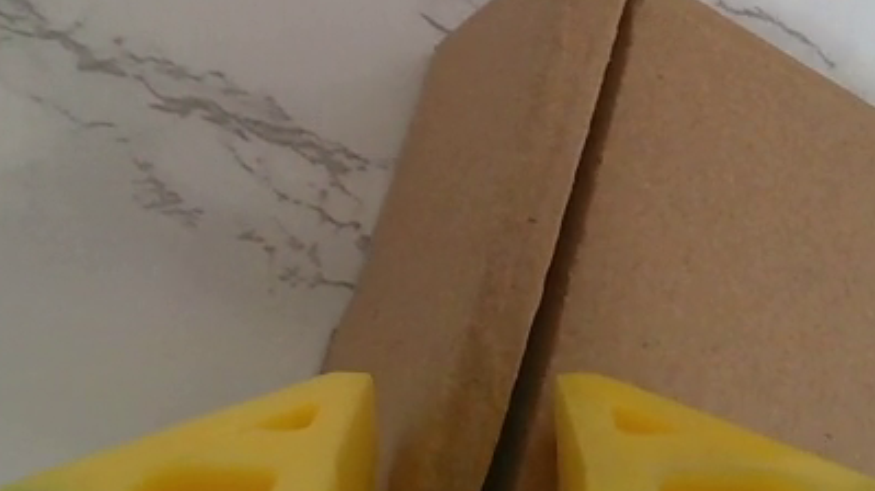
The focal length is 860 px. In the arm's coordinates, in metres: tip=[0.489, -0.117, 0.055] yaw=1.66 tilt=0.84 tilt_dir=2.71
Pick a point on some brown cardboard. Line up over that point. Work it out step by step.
Brown cardboard: at (441, 310)
Where the gripper would land: (464, 419)
Offset right in the picture ~ -0.001 m
Offset up in the picture ~ 0.012 m
Picture right, in the arm's axes = (cos(yaw), sin(yaw)) = (cos(1.66), sin(1.66)) = (-0.089, 0.996)
Picture up, in the arm's axes = (-sin(yaw), cos(yaw)) = (-0.996, -0.089)
Move = offset right * picture right + offset up * picture up = -0.001 * (-0.089, 0.996) + 0.012 * (-0.996, -0.089) = (-0.012, -0.002) m
Goal = tip + move = (0.489, -0.117) + (-0.012, -0.002) = (0.477, -0.119) m
Length of the move = sqrt((-0.012)**2 + (-0.002)**2) = 0.012 m
Lined up before moving (within 0.02 m)? 0.012 < 0.02, so yes
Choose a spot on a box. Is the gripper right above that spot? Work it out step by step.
Box: at (637, 198)
Where the gripper would land: (464, 419)
Offset right in the picture ~ 0.019 m
Offset up in the picture ~ 0.025 m
Picture right, in the arm's axes = (cos(yaw), sin(yaw)) = (cos(1.66), sin(1.66)) = (-0.089, 0.996)
Picture up, in the arm's axes = (-sin(yaw), cos(yaw)) = (-0.996, -0.089)
Move = offset right * picture right + offset up * picture up = 0.019 * (-0.089, 0.996) + 0.025 * (-0.996, -0.089) = (-0.027, 0.017) m
Goal = tip + move = (0.489, -0.117) + (-0.027, 0.017) = (0.462, -0.100) m
Length of the move = sqrt((-0.027)**2 + 0.017**2) = 0.032 m
Lined up (within 0.02 m)? 0.032 >= 0.02, so no
